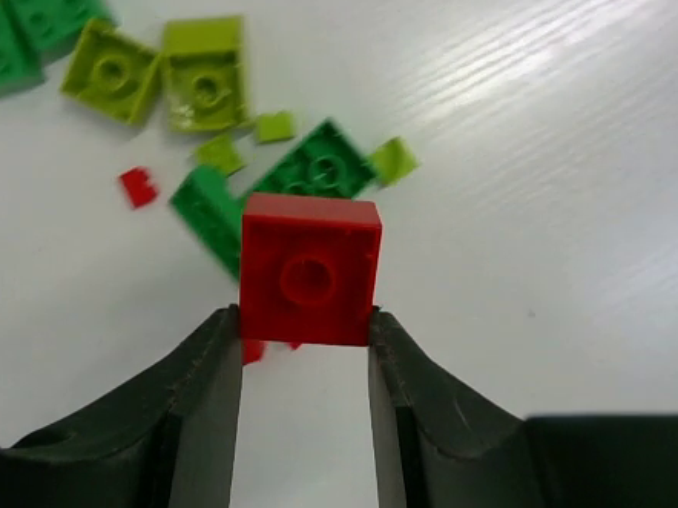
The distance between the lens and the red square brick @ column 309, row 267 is 139 millimetres.
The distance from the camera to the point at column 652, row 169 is 263 millimetres.
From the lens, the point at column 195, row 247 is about 267 millimetres away.
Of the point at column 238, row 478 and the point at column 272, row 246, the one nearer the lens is the point at column 272, row 246.
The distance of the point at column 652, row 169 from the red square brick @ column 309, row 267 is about 194 millimetres.
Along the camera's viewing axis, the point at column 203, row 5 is 253 millimetres out.
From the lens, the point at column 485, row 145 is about 262 millimetres away.
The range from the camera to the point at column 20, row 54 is 239 millimetres.
